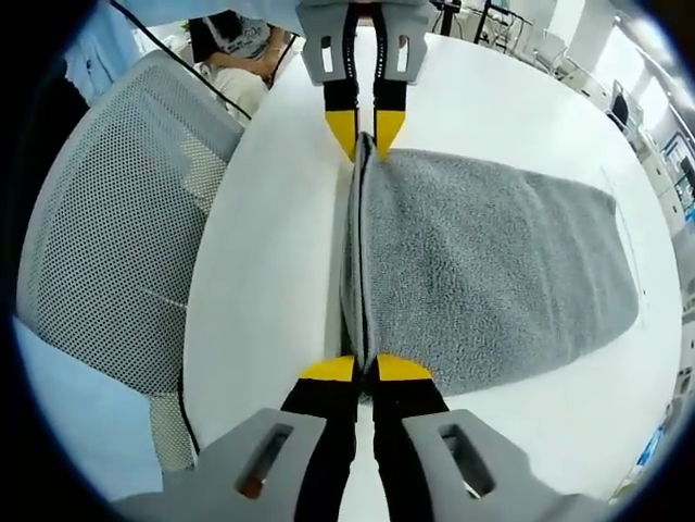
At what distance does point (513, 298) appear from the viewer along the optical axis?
0.416ft

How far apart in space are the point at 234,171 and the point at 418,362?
0.224 meters

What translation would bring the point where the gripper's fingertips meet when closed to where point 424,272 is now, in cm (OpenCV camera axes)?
(2.9, -4.3, 0.8)

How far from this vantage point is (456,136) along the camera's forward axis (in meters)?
0.200

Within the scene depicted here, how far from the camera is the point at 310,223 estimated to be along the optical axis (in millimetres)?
166

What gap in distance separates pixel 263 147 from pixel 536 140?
1.108 feet

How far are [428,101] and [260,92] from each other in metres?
0.762

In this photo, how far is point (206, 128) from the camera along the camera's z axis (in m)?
0.183

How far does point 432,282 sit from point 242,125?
262 millimetres

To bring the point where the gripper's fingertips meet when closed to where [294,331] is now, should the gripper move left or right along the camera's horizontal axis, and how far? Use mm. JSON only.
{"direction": "left", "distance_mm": 53}

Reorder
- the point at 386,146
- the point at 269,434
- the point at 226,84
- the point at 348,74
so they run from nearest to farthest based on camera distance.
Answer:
the point at 269,434, the point at 348,74, the point at 386,146, the point at 226,84

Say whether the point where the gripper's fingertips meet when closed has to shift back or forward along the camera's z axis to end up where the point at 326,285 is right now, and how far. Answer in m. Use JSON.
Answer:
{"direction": "forward", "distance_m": 0.022}

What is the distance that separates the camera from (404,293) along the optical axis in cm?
13.2

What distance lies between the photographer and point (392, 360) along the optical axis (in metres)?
0.099

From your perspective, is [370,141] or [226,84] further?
[226,84]

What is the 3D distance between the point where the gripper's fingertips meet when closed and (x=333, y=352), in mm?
28

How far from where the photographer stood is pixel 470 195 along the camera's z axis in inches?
6.12

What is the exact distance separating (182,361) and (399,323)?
0.624 feet

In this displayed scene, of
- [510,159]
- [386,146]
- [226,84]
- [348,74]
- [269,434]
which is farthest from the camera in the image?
[226,84]

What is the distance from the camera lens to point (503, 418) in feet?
0.357

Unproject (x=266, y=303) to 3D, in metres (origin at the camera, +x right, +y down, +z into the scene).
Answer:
(-0.063, 0.035, 0.146)

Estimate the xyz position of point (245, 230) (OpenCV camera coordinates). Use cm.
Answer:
(-9.0, -1.8, 16.7)

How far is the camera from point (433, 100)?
226 millimetres

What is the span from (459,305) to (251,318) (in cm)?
13.7

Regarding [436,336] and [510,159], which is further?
[510,159]

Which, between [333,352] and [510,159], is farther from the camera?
[510,159]

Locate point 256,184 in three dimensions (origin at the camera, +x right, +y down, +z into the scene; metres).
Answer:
(-0.090, -0.060, 0.183)
